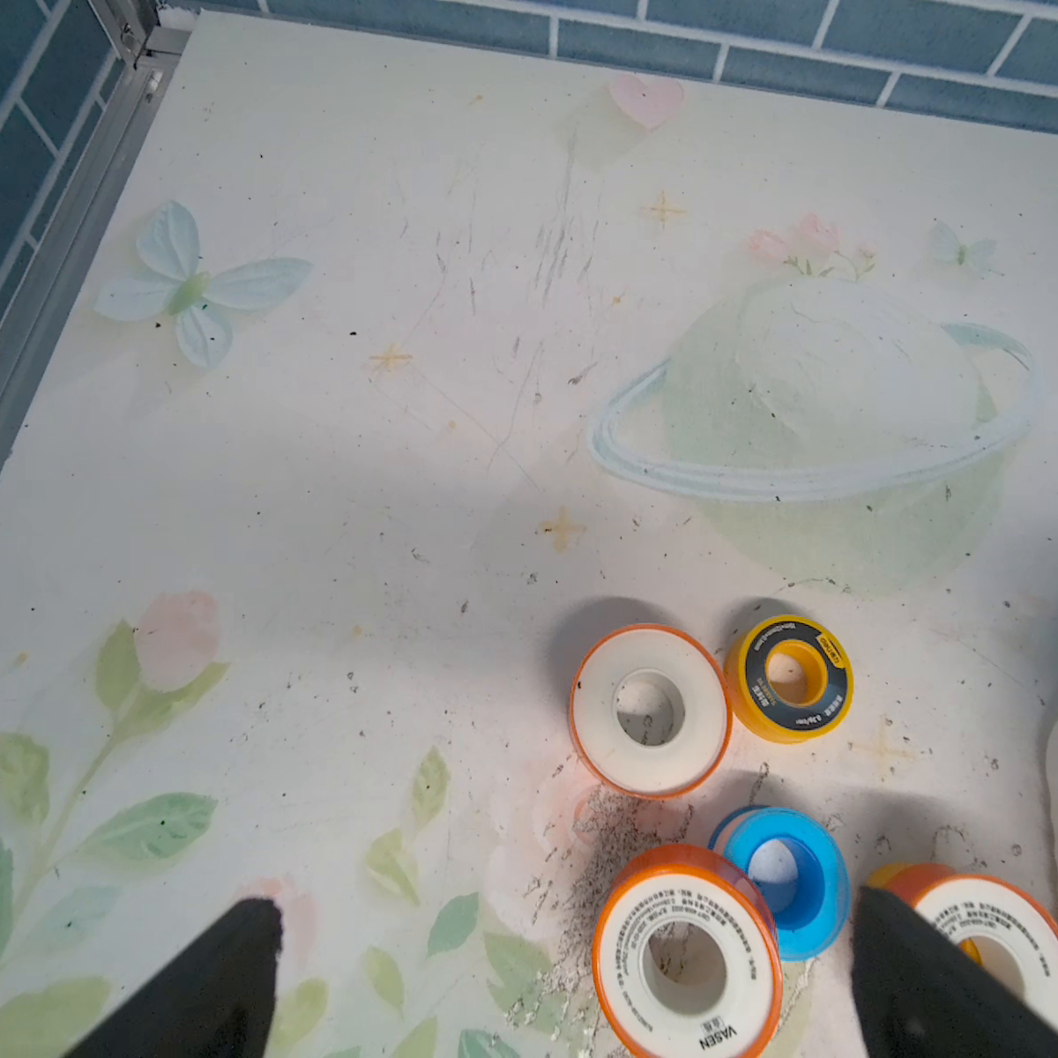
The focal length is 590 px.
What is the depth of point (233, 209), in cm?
36.7
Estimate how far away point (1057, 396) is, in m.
0.358
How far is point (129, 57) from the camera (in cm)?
45.0
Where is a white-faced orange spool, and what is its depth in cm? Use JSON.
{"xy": [978, 909], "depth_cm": 22.8}
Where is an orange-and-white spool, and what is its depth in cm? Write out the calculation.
Pixel: (689, 1001)
Edge pixels: (592, 950), (777, 950)
Size in the image = 777 - 592 = 185 px
True size: about 7.0 cm
Depth = focal length * true size / size in the image = 590 * 7.0 / 185 = 22.3 cm
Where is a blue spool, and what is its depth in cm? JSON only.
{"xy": [813, 901], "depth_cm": 25.2}
